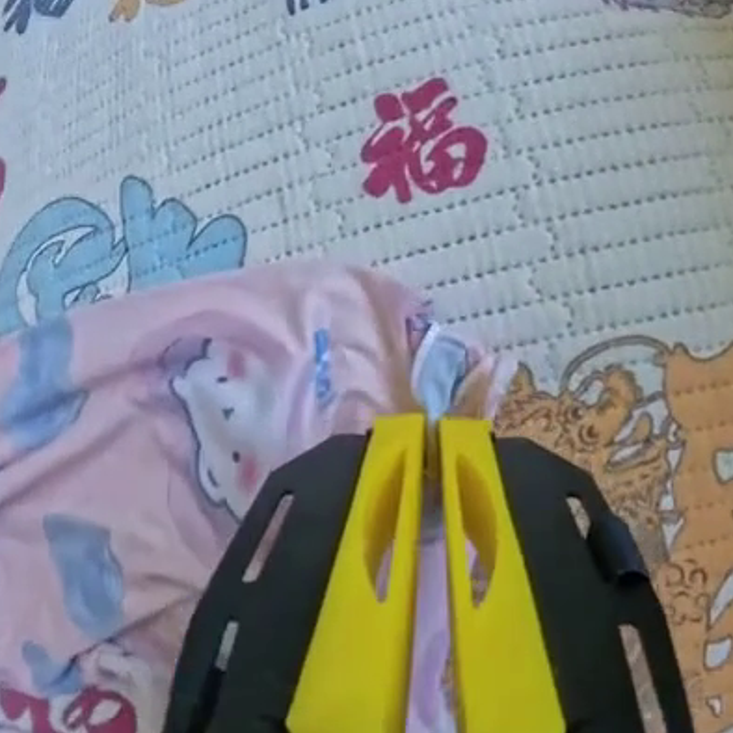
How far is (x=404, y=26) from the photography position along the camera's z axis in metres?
0.184

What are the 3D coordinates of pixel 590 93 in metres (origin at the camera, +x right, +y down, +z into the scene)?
(0.076, -0.100, 0.163)

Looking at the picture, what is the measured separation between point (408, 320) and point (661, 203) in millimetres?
96

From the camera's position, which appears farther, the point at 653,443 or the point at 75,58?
the point at 75,58

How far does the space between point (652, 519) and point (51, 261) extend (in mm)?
282

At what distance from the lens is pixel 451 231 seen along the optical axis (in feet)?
0.579

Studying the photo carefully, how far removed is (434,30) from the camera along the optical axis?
18.0 centimetres

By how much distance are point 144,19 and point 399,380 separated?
223 millimetres

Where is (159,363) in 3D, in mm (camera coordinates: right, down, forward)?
(-84, -3, 204)

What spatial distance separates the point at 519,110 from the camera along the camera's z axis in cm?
17.1

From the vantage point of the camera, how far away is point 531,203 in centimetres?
16.8

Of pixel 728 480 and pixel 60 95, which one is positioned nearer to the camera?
pixel 728 480

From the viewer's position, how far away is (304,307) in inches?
7.33

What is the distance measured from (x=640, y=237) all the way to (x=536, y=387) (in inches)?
2.46

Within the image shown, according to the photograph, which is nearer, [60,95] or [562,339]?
[562,339]

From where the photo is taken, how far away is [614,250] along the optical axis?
0.159 metres

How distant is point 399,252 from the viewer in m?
0.181
